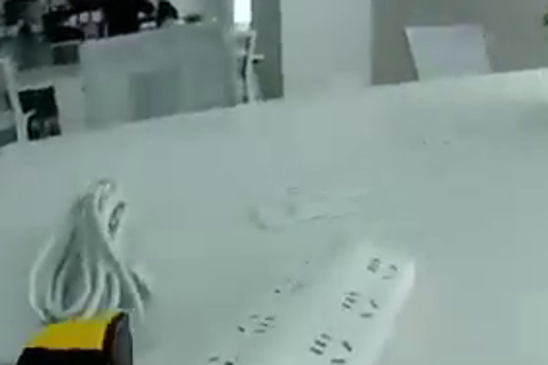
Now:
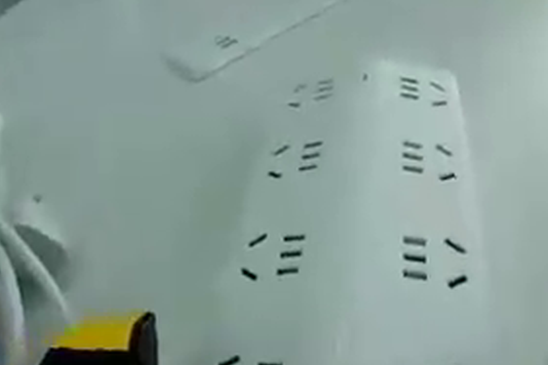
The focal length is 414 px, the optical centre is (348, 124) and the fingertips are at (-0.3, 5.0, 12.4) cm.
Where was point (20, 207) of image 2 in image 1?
[132, 265]
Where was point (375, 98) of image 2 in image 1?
[347, 267]
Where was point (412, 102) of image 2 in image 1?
[370, 274]
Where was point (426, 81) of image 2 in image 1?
[387, 262]
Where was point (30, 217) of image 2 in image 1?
[137, 270]
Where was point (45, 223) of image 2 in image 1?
[145, 275]
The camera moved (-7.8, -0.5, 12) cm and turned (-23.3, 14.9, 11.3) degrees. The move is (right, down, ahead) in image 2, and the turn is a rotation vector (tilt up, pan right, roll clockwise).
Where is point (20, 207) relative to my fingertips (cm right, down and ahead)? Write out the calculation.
Match in image 1: (132, 265)
Lens distortion: too large to triangulate
Estimated depth ≈ 14.3 cm
Right of the camera ≈ -15.1 cm
Down from the camera ≈ 3.9 cm
From the fingertips = (right, down, depth) - fingertips = (-15.1, 3.9, 14.3) - (-0.3, 5.0, 12.4) = (-14.8, -1.1, 1.9) cm
Would the fingertips close on that exact spot? no
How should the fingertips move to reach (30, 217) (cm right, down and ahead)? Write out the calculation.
Match in image 1: (137, 270)
Lens distortion: too large to triangulate
Estimated depth ≈ 14.2 cm
Right of the camera ≈ -14.3 cm
Down from the camera ≈ 4.2 cm
From the fingertips = (right, down, depth) - fingertips = (-14.3, 4.2, 14.2) - (-0.3, 5.0, 12.4) = (-14.0, -0.8, 1.8) cm
Would the fingertips close on that exact spot? no
